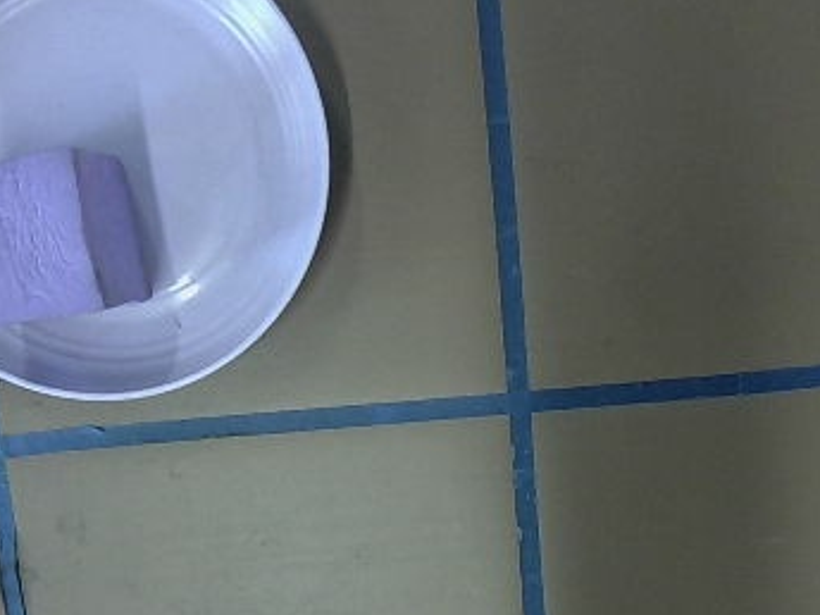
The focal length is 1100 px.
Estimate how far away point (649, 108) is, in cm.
46.5
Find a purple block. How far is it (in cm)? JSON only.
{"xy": [36, 225], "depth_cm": 42.0}
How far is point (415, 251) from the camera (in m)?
0.477
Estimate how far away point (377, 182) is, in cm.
47.3
